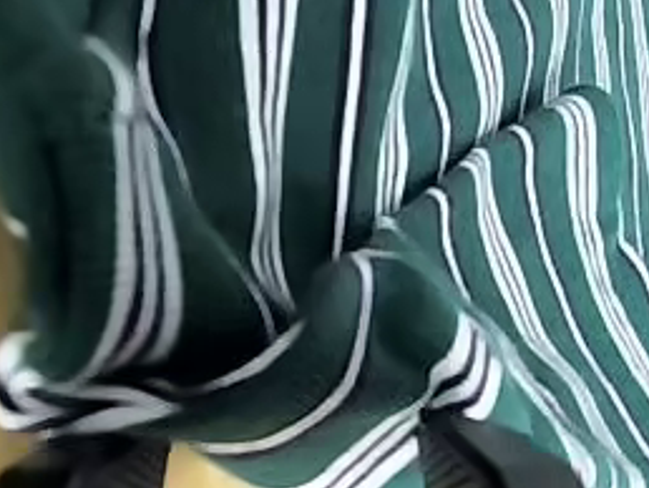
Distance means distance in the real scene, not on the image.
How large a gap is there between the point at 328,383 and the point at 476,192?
0.292 ft

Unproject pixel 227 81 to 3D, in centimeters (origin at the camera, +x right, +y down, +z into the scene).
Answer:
(-1.6, -2.6, 13.0)

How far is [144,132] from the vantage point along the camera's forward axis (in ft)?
0.360

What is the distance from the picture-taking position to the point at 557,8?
0.227 m

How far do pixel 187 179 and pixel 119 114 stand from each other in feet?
0.062

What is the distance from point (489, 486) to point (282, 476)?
4.3 cm

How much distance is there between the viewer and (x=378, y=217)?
0.157 metres

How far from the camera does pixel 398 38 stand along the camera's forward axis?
167 mm

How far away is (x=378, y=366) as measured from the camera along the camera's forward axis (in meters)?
0.110

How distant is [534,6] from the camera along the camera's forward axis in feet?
0.712

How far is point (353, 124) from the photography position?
15.2 cm

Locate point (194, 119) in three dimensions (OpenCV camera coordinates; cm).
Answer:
(-2.1, -1.9, 12.3)

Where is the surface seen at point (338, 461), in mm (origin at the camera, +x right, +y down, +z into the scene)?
(2, 32, 111)

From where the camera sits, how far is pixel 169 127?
0.393 feet

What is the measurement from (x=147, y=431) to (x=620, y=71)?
8.49 inches

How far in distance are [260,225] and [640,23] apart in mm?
197

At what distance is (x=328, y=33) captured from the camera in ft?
0.493
